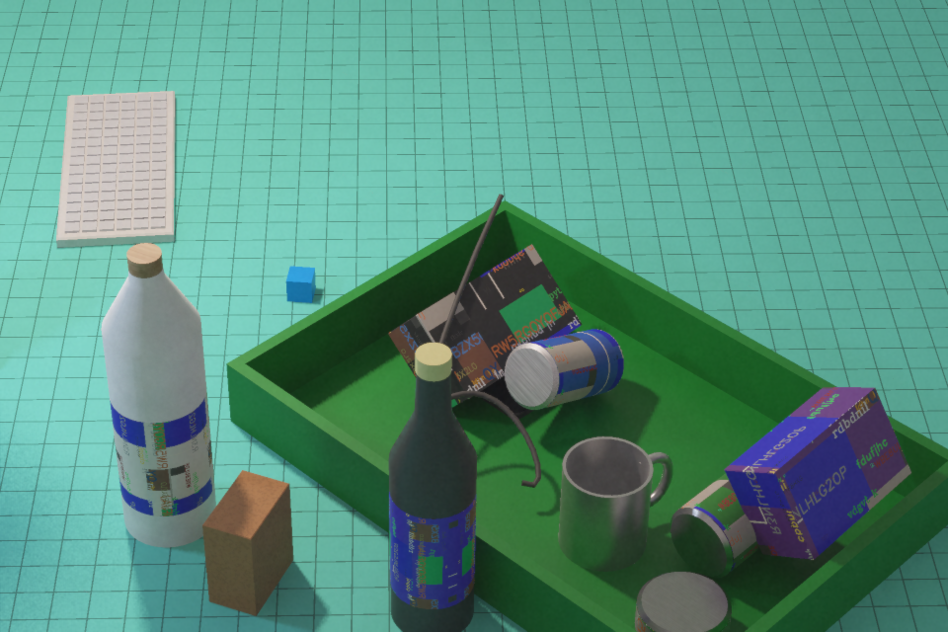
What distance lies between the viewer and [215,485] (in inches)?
80.07

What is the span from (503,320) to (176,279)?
0.402m

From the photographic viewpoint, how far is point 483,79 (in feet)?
8.629

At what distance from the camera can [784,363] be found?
207.6 centimetres

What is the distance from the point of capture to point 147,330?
181.8 centimetres

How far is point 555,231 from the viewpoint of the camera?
224.7 centimetres

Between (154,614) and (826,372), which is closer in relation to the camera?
(154,614)

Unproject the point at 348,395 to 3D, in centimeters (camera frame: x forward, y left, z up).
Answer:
(213.9, 12.9, -8.1)

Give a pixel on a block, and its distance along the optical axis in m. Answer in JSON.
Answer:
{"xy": [300, 284], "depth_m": 2.250}

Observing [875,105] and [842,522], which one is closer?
[842,522]

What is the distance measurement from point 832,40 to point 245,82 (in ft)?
2.501

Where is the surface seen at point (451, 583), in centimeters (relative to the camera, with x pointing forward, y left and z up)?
(183.9, 2.0, -23.5)

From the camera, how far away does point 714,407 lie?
213.3 cm

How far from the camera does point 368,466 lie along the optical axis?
77.03 inches

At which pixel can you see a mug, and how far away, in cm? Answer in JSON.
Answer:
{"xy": [602, 518], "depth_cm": 190.4}

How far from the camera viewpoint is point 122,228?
233.8 centimetres

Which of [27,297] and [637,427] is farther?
[27,297]

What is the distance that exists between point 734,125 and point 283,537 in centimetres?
91.7

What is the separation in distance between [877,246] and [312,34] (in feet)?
2.638
